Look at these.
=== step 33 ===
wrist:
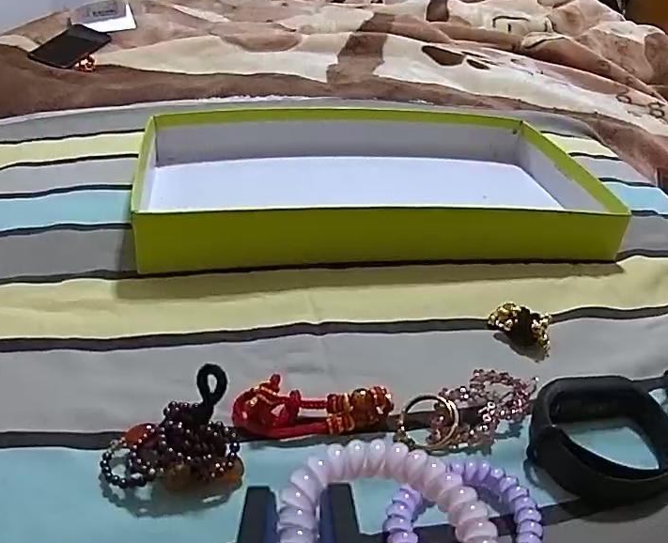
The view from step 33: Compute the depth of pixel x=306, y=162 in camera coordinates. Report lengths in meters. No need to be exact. 0.40 m
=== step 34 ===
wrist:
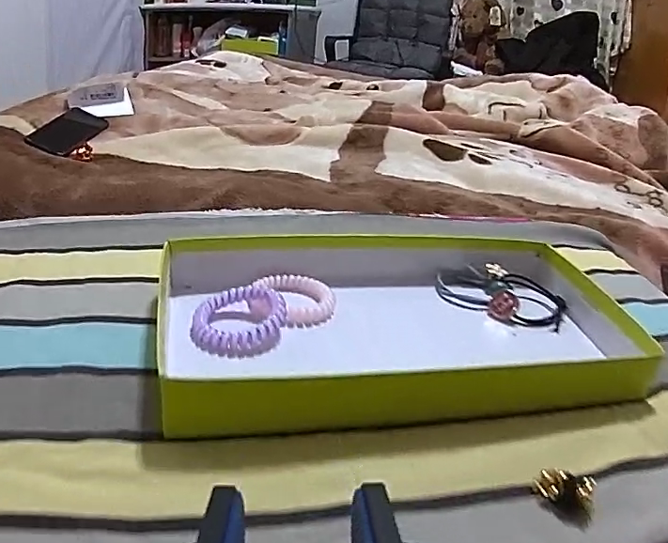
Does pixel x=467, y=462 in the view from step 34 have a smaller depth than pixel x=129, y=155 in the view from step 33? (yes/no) Yes
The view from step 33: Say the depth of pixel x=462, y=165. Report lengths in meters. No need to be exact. 0.42 m
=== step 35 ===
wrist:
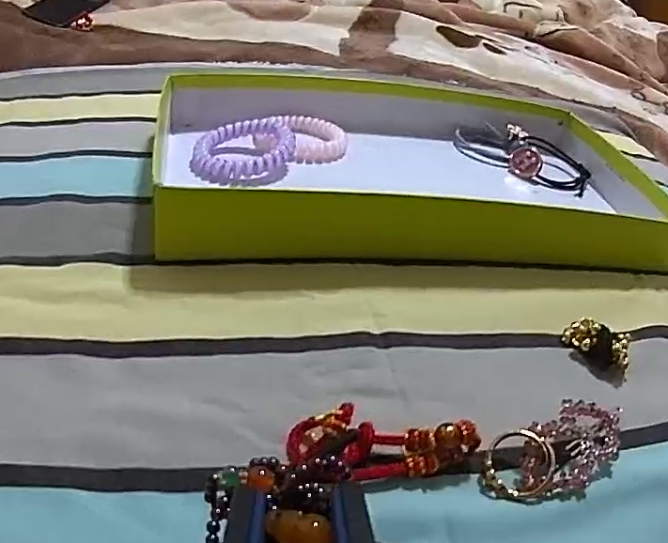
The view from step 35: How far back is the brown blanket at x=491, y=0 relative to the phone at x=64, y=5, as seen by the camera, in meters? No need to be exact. 0.51 m
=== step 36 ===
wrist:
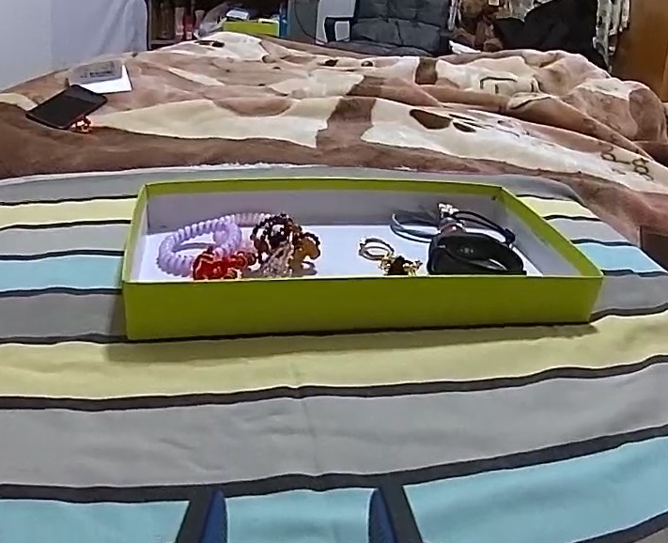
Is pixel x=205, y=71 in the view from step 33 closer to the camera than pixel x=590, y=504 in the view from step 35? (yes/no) No
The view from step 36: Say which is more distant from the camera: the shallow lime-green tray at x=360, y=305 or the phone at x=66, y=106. The phone
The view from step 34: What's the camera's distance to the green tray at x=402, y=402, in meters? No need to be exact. 0.26 m
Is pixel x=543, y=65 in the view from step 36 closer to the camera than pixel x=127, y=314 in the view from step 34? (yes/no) No
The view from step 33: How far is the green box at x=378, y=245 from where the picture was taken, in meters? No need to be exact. 0.29 m
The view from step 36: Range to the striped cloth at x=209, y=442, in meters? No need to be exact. 0.23 m
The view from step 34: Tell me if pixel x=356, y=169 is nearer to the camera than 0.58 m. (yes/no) No
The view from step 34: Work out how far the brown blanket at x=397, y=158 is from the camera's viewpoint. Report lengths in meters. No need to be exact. 0.95 m
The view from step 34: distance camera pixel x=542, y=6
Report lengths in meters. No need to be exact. 2.45 m
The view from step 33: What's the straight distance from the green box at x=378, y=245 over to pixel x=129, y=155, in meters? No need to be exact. 0.21 m
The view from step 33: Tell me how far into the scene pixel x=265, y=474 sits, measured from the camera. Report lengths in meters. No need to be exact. 0.18 m
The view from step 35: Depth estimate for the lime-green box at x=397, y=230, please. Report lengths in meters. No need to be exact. 0.24 m
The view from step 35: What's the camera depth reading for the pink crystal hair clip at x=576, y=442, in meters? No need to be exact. 0.17 m
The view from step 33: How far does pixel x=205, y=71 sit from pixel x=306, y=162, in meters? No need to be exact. 0.53 m
